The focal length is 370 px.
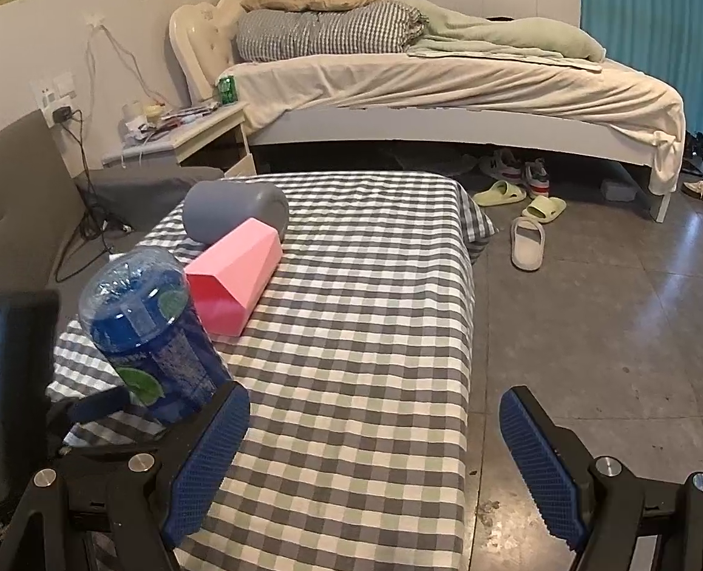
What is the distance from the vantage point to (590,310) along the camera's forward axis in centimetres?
92.2

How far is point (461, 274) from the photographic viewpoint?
328 mm

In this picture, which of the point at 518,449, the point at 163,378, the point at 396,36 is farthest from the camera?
the point at 396,36

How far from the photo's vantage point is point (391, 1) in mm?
1376

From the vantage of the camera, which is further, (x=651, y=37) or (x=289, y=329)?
(x=651, y=37)

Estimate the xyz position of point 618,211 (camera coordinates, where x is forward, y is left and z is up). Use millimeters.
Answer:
(1312, -1158, 327)

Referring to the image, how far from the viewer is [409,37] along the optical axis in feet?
4.555

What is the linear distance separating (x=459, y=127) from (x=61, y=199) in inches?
54.26

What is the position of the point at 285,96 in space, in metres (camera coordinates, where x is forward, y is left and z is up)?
(1.387, 0.282, 0.772)

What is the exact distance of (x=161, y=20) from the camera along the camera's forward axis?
117.6 cm

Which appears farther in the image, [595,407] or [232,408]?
[595,407]

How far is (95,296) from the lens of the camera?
0.179m

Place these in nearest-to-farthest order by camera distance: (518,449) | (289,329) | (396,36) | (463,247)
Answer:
1. (518,449)
2. (289,329)
3. (463,247)
4. (396,36)

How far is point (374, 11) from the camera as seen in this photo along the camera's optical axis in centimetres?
131.5

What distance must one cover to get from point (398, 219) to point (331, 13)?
1.506 metres

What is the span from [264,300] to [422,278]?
5.48 inches

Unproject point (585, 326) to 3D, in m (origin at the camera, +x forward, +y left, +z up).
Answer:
(0.887, -0.643, -0.113)

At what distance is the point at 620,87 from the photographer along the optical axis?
966 millimetres

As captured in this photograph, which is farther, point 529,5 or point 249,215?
point 529,5

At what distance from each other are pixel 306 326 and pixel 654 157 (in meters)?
1.534

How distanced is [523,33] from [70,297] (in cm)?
207.5

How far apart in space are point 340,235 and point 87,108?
1.242 metres

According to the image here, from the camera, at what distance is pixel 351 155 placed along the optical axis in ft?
5.945
